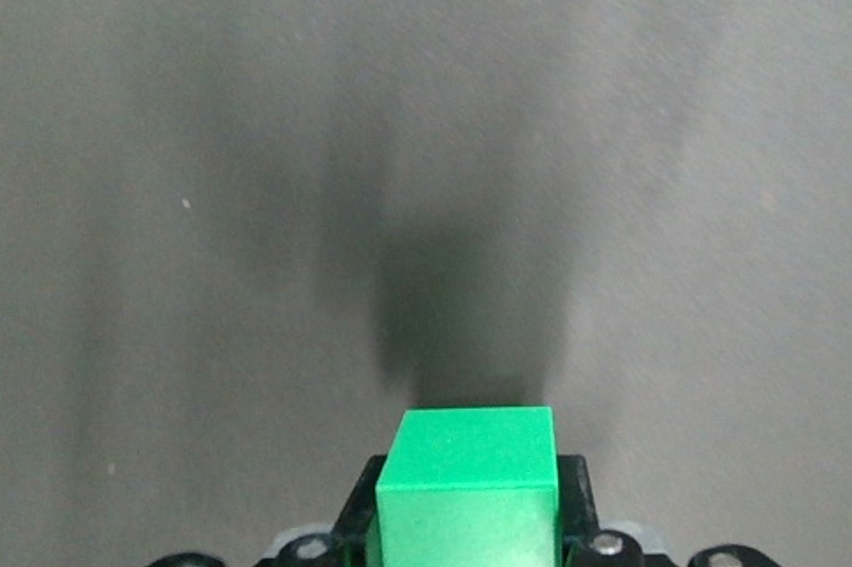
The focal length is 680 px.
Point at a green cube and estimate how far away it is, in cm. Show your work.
Position in the image: (470, 525)
Edge pixels: (377, 523), (560, 523)
Apparent span = 560 − 377 = 183 px
Real span ≈ 3.4 cm
Depth = focal length × real span / apparent span = 680 × 3.4 / 183 = 12.6 cm
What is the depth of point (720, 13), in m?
0.153
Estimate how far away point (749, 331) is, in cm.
17.0
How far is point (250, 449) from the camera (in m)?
0.173
